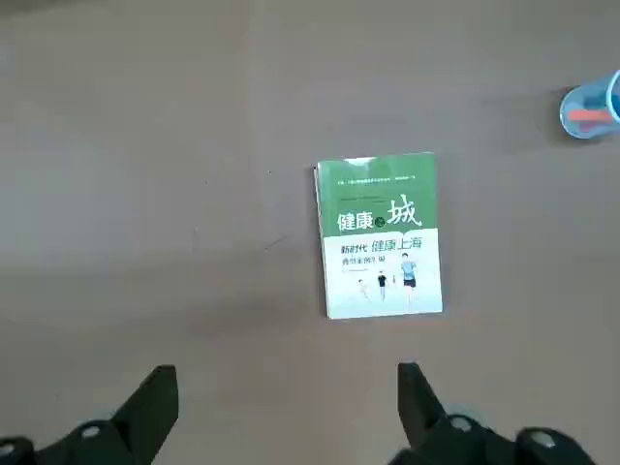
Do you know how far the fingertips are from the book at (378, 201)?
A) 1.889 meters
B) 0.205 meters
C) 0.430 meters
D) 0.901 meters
C
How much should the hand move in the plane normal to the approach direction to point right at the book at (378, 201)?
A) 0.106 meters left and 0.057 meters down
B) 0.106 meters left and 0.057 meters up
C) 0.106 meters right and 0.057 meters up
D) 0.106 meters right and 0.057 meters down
C
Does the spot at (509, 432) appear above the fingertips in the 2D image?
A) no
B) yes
A
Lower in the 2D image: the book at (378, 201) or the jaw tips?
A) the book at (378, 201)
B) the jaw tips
B
